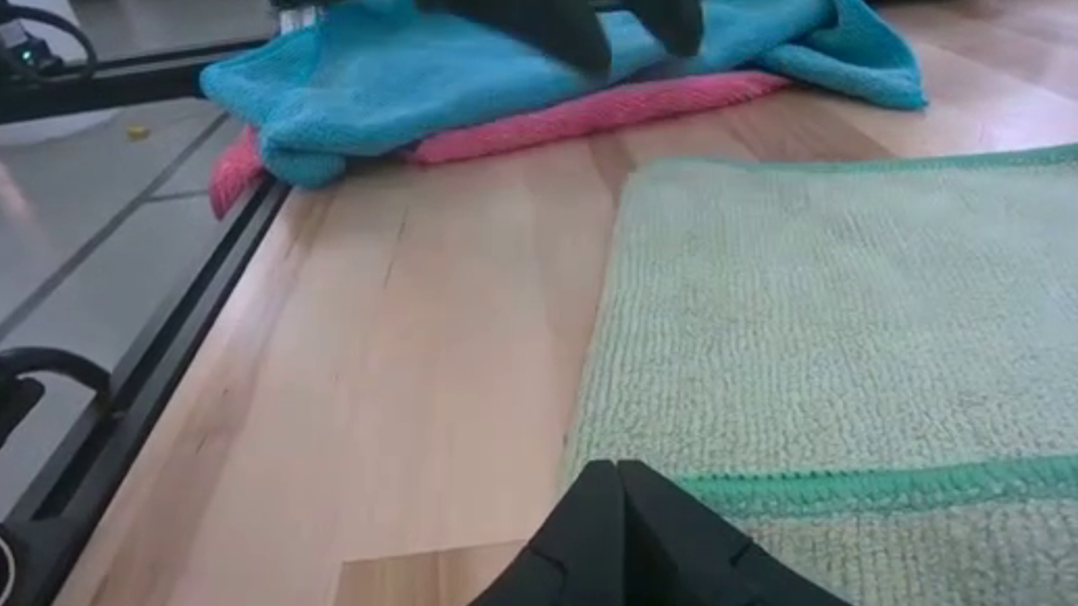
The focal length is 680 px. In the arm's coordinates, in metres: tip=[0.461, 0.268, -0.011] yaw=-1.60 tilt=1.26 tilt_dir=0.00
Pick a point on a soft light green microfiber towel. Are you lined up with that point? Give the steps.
Soft light green microfiber towel: pixel (900, 361)
Where the gripper would land, going straight down: (617, 538)
Error right in the image ~ 0.066 m
Error up in the image ~ 0.044 m
Image right, in the arm's axes = (cos(yaw), sin(yaw)) = (cos(-1.60), sin(-1.60)) = (-0.029, -1.000)
Image up, in the arm's axes = (-sin(yaw), cos(yaw)) = (1.000, -0.029)
Move = error right * image right + error up * image up = 0.066 * (-0.029, -1.000) + 0.044 * (1.000, -0.029) = (0.042, -0.067) m
New position = tip + move = (0.461, 0.268) + (0.042, -0.067) = (0.503, 0.201) m
Length of the move = sqrt(0.042**2 + (-0.067)**2) = 0.079 m
Lined up (within 0.02 m)? 0.079 >= 0.02, so no
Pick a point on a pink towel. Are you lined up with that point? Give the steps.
Pink towel: pixel (639, 103)
Where the gripper would land, going straight down: (617, 538)
Error right in the image ~ 0.027 m
Error up in the image ~ 0.231 m
Image right, in the arm's axes = (cos(yaw), sin(yaw)) = (cos(-1.60), sin(-1.60)) = (-0.029, -1.000)
Image up, in the arm's axes = (-sin(yaw), cos(yaw)) = (1.000, -0.029)
Move = error right * image right + error up * image up = 0.027 * (-0.029, -1.000) + 0.231 * (1.000, -0.029) = (0.230, -0.034) m
New position = tip + move = (0.461, 0.268) + (0.230, -0.034) = (0.691, 0.234) m
Length of the move = sqrt(0.230**2 + (-0.034)**2) = 0.232 m
Lined up (within 0.02 m)? 0.232 >= 0.02, so no
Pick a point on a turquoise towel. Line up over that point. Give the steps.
Turquoise towel: pixel (386, 76)
Where the gripper would land, going straight down: (617, 538)
Error right in the image ~ -0.084 m
Error up in the image ~ 0.241 m
Image right, in the arm's axes = (cos(yaw), sin(yaw)) = (cos(-1.60), sin(-1.60)) = (-0.029, -1.000)
Image up, in the arm's axes = (-sin(yaw), cos(yaw)) = (1.000, -0.029)
Move = error right * image right + error up * image up = -0.084 * (-0.029, -1.000) + 0.241 * (1.000, -0.029) = (0.243, 0.077) m
New position = tip + move = (0.461, 0.268) + (0.243, 0.077) = (0.704, 0.345) m
Length of the move = sqrt(0.243**2 + 0.077**2) = 0.255 m
Lined up before moving (within 0.02 m)? 0.255 >= 0.02, so no
